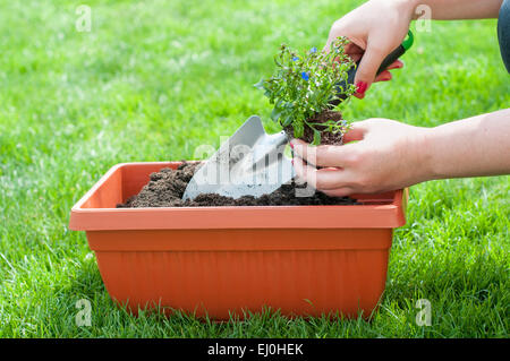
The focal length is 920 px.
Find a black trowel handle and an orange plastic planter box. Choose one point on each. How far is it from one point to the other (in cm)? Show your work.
Black trowel handle: at (381, 68), depth ≈ 111.3 cm
Orange plastic planter box: at (237, 250), depth ≈ 101.5 cm
Difference across the image ≈ 27.5 cm
Depth difference = 111.3 − 101.5 = 9.8 cm
Distance = √(difference across the image² + depth difference²) = √(27.5² + 9.8²) = 29.2 cm
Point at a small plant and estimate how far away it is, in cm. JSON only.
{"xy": [308, 88], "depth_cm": 102.8}
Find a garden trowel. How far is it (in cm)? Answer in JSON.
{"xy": [260, 153], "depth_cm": 114.6}
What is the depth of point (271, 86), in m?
1.024
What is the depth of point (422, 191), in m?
1.322
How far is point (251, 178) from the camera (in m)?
1.136
